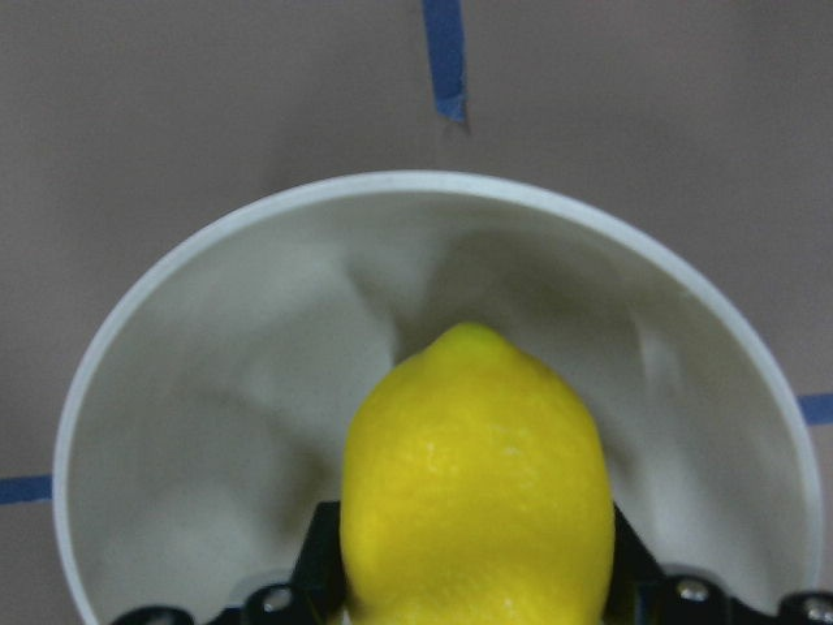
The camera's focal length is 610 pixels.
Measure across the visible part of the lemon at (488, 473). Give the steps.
True size ≈ 5.6 cm
Edges: (344, 473), (605, 473)
Apparent size = 605 - 344 = 261 px
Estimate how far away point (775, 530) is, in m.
0.13
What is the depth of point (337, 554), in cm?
13.3
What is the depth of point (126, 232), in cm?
18.2
